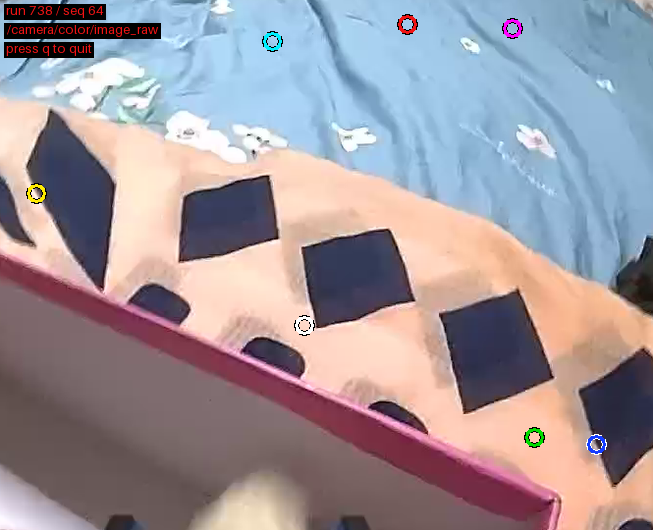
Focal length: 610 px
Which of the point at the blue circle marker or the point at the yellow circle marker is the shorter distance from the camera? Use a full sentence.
The nearer to the camera, of the point at the blue circle marker and the point at the yellow circle marker, is the point at the blue circle marker.

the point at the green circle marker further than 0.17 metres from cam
Yes

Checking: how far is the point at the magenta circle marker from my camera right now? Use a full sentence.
From where the picture was taken, the point at the magenta circle marker is about 1.073 metres away.

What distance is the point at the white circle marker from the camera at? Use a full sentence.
The scene depth at the point at the white circle marker is 0.294 metres.

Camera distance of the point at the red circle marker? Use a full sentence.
Relative to the camera, the point at the red circle marker sits at a depth of 0.972 metres.

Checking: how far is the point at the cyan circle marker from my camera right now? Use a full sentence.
The range from the camera to the point at the cyan circle marker is 0.870 metres.

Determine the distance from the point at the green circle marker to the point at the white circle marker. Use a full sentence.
The point at the white circle marker lies at a distance from the point at the green circle marker of about 0.123 metres.

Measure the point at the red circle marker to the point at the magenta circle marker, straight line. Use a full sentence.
The estimated distance from the point at the magenta circle marker to the point at the red circle marker is 0.249 metres.

